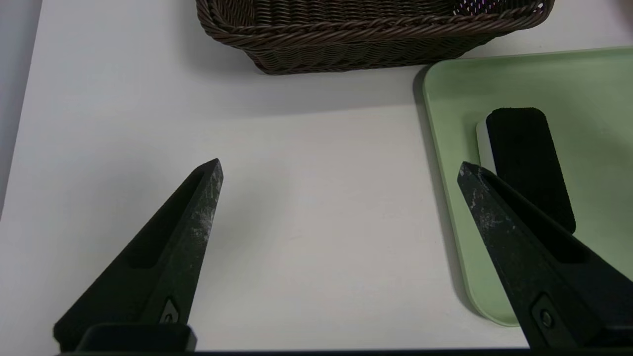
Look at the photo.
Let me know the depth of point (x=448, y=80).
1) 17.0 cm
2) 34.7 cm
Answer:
2
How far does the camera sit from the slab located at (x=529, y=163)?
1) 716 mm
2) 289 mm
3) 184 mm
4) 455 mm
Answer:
2
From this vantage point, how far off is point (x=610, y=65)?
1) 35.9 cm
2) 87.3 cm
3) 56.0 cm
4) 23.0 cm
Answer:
1
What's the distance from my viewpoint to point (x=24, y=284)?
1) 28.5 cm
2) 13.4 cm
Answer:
1
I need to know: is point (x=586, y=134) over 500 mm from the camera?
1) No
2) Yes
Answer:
1
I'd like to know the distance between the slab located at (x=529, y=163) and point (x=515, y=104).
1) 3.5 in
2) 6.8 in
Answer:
1
